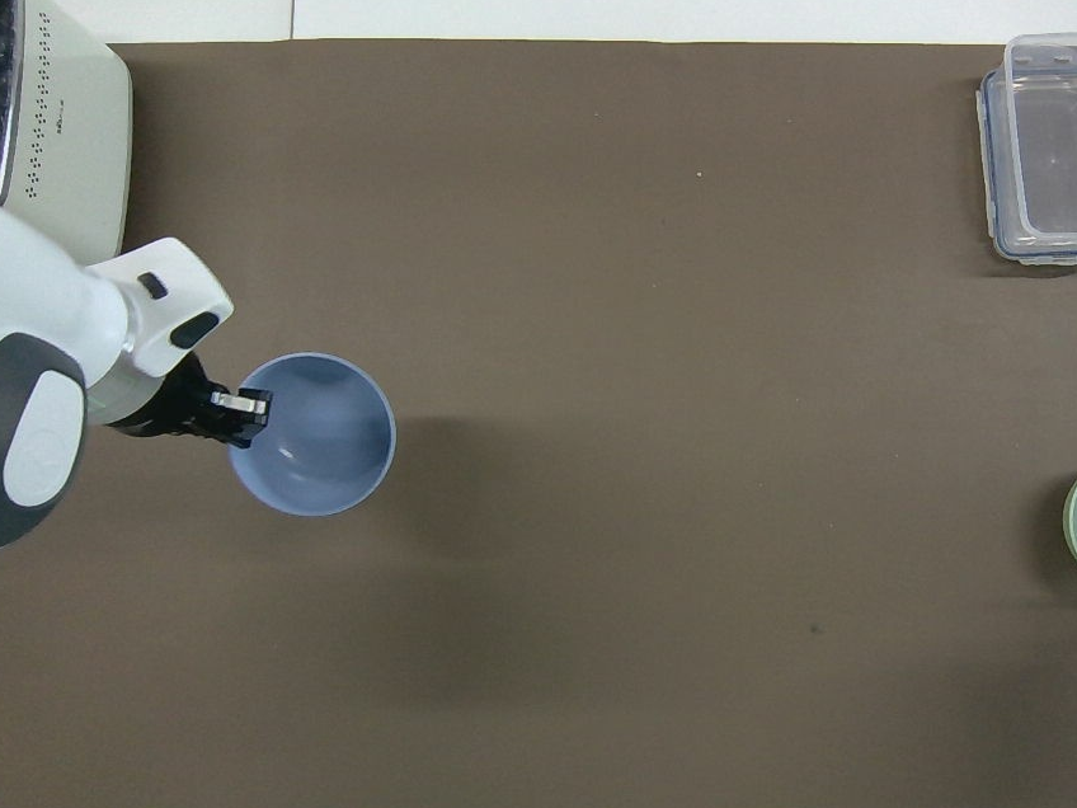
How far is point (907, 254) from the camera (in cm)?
87.8
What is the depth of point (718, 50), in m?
0.895
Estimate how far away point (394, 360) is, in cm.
87.0
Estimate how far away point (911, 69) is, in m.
0.893
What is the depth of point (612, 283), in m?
0.876
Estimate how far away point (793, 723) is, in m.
0.821
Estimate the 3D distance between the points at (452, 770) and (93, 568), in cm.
39.9
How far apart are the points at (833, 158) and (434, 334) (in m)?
0.443
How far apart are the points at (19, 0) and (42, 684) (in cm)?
61.2
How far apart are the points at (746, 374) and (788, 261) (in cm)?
12.4
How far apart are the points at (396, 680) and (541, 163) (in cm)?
52.9
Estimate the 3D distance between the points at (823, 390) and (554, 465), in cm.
27.5
